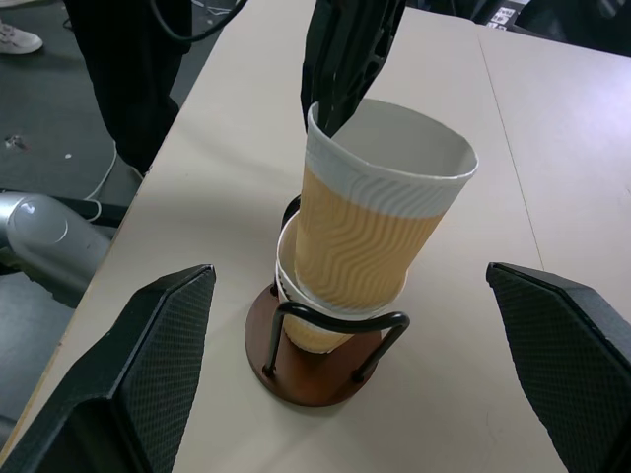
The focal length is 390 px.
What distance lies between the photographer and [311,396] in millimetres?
270

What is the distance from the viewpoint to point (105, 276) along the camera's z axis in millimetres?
302

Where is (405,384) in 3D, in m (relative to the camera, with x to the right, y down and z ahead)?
(0.069, 0.110, 0.292)

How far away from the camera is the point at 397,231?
0.159 metres

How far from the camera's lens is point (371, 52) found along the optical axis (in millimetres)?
149

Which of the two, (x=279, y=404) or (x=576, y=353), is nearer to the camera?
(x=576, y=353)

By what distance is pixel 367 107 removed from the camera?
0.603 ft

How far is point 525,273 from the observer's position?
0.088 metres

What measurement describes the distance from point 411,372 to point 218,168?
25.5cm

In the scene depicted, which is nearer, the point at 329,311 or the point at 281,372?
the point at 329,311

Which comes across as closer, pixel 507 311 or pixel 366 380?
pixel 507 311

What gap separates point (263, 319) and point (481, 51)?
593 millimetres

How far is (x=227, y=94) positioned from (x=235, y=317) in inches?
11.07

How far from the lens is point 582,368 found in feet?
0.220

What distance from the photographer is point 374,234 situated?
161 millimetres

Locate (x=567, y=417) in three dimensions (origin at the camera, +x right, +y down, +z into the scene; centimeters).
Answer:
(4.6, 3.3, 7.1)

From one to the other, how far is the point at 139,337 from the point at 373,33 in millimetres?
133

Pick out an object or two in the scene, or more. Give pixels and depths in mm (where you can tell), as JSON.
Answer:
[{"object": "yellow-tan ribbed paper cup", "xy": [371, 231], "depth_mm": 160}, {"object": "wire cup holder", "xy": [315, 369]}]
